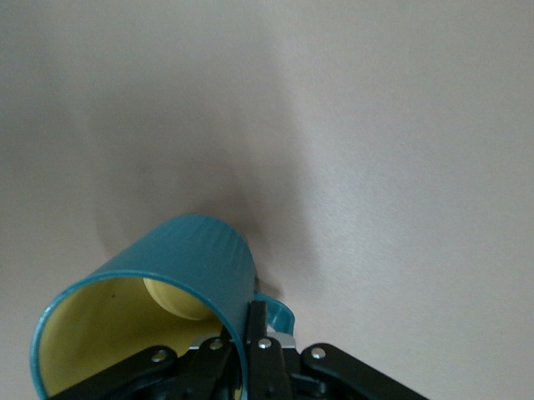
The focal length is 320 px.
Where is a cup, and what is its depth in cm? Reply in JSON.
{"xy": [180, 283], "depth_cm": 11.4}
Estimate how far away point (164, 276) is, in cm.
11.4
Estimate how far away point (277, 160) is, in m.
0.206
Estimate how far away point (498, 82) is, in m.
0.198
